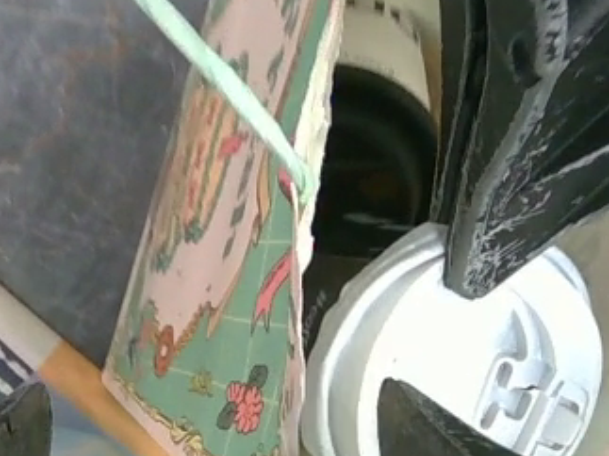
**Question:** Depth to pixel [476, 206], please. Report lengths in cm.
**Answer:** 17.0 cm

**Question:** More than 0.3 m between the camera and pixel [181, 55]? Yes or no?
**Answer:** Yes

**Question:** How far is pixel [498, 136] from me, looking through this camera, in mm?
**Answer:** 153 mm

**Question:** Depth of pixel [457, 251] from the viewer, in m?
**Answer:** 0.183 m

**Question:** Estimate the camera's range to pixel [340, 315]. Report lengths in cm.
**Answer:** 18.6 cm

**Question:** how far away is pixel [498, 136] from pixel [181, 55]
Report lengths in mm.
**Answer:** 265 mm

